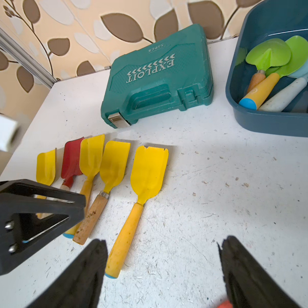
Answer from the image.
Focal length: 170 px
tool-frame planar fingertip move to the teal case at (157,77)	0.008 metres to the left; 0.055 metres up.
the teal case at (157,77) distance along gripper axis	0.315 metres.
